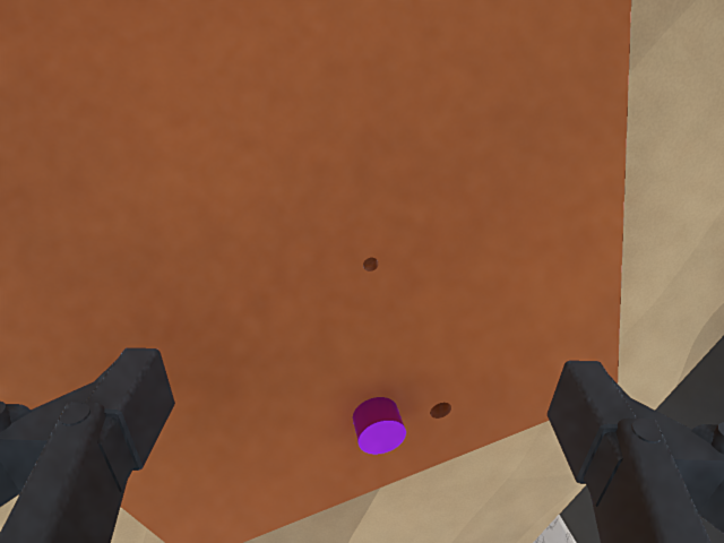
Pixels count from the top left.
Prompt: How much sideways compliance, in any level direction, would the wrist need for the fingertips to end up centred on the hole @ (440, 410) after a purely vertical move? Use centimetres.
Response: 6 cm

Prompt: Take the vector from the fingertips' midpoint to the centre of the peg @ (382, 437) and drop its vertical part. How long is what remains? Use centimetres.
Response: 5 cm

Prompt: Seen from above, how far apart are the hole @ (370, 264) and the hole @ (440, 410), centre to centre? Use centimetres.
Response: 7 cm

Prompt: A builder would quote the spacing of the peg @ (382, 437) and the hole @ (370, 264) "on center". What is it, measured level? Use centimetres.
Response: 6 cm

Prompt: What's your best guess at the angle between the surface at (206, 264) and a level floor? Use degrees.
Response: 0°

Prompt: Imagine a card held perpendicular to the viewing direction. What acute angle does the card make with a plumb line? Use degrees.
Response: 57°

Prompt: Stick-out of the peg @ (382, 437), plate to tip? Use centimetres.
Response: 1 cm

